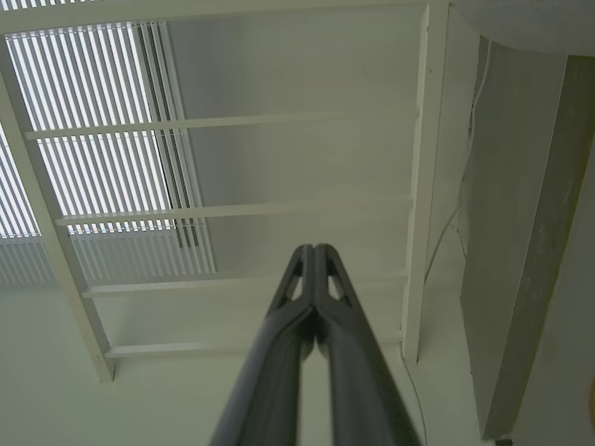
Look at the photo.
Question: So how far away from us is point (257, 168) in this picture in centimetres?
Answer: 101.5 centimeters

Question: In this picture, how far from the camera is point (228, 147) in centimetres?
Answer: 98.4 centimeters

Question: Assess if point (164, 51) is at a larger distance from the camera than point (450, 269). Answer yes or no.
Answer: no

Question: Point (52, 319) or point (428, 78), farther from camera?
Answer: point (52, 319)

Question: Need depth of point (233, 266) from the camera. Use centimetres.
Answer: 109.9 centimeters

